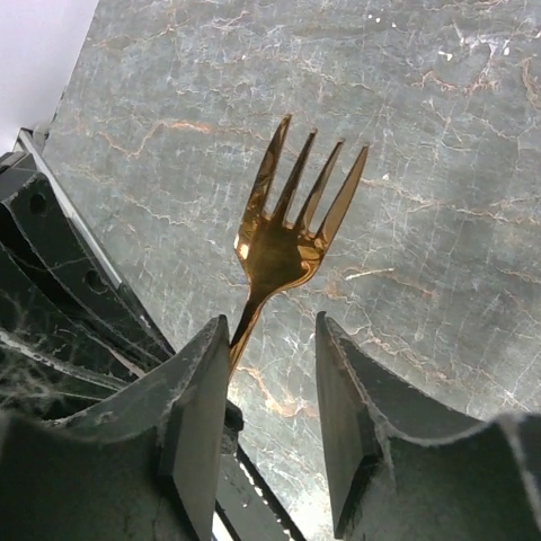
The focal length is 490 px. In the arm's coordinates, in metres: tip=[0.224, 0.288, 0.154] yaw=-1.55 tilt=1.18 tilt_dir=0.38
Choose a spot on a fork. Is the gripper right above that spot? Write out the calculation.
Fork: at (281, 250)
Where the gripper would land: (450, 336)
Error right in the picture: about 0.015 m (as if seen from straight overhead; perspective puts the point's pixel left of the landing spot)
Error up in the picture: about 0.020 m
Picture right, in the arm's axes = (cos(yaw), sin(yaw)) = (cos(-1.55), sin(-1.55)) = (0.021, -1.000)
Picture up, in the arm's axes = (-sin(yaw), cos(yaw)) = (1.000, 0.021)
Move = error right * picture right + error up * picture up = 0.015 * (0.021, -1.000) + 0.020 * (1.000, 0.021) = (0.020, -0.015) m
Target = tip + move = (0.224, 0.288) + (0.020, -0.015) = (0.244, 0.273) m
Length of the move = sqrt(0.020^2 + (-0.015)^2) = 0.025 m
Lined up (within 0.02 m)? 0.025 >= 0.02, so no
